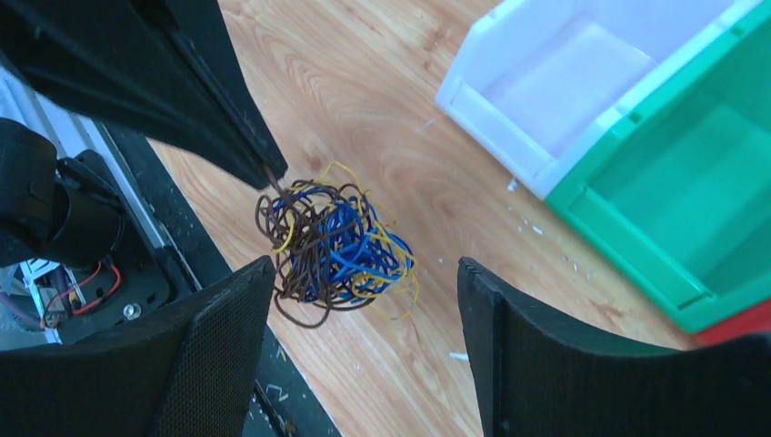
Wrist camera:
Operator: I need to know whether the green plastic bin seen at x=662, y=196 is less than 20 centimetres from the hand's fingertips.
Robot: No
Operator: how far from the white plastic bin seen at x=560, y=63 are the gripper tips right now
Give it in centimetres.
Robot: 30.0
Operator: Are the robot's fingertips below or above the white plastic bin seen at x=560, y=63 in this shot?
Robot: Below
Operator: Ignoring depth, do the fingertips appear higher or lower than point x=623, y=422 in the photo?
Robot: Higher
